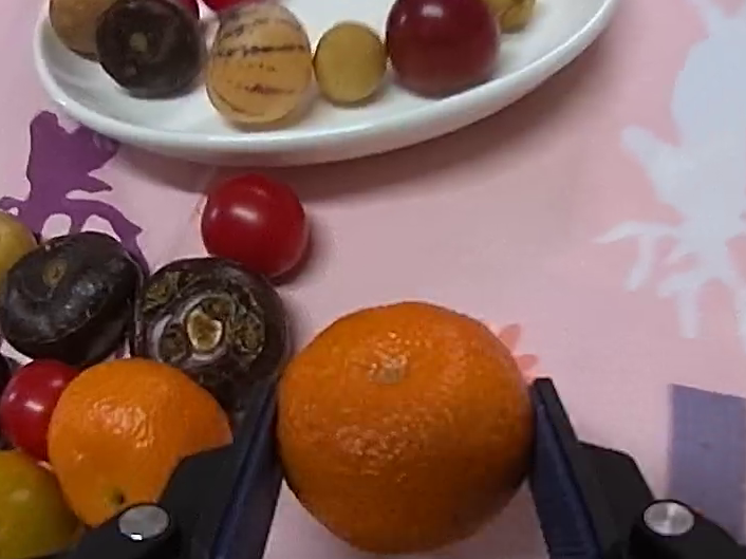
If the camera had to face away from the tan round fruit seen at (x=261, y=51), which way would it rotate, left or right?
Right

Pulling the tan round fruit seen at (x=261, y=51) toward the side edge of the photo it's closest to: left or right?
Left

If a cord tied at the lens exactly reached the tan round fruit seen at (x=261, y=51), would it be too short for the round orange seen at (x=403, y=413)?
No

